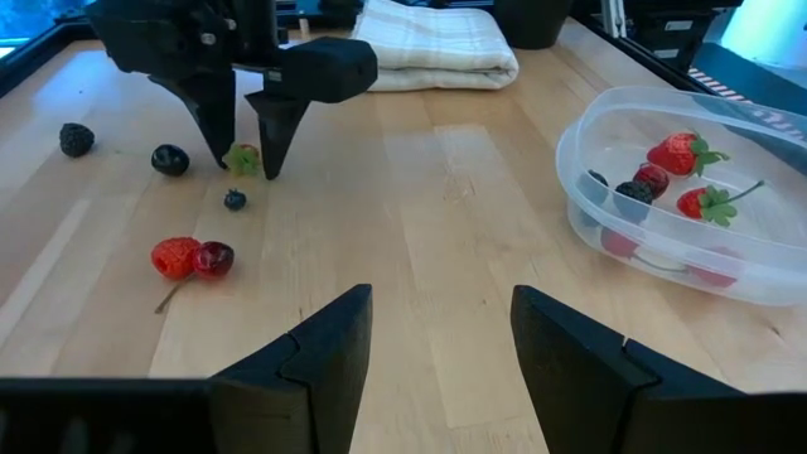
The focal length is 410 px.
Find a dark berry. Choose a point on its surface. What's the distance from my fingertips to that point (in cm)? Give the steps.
Where the fingertips would meet: at (445, 303), depth ≈ 11.0 cm
Dark berry: at (77, 138), depth ≈ 32.9 cm
Forward = object depth - fingertip depth = 32.9 - 11.0 = 21.9 cm
Right of the fingertips ≈ -27.9 cm
Down from the fingertips ≈ -9.5 cm
Total distance = √(forward² + right² + down²) = √(21.9² + (-27.9)² + (-9.5)²) = 36.7 cm
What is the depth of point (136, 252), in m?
0.256
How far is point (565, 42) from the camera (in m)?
0.539
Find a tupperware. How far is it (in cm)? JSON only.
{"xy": [749, 252], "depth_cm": 19.7}
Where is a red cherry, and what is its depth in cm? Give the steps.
Location: (214, 256)
Edges: (193, 260), (233, 260)
Size in the image = 233 - 193 = 40 px
Physical size ≈ 2.2 cm
Depth = focal length × physical size / size in the image = 410 × 2.2 / 40 = 22.6 cm
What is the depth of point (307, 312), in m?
0.225
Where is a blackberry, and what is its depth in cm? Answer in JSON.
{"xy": [628, 207], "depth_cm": 21.7}
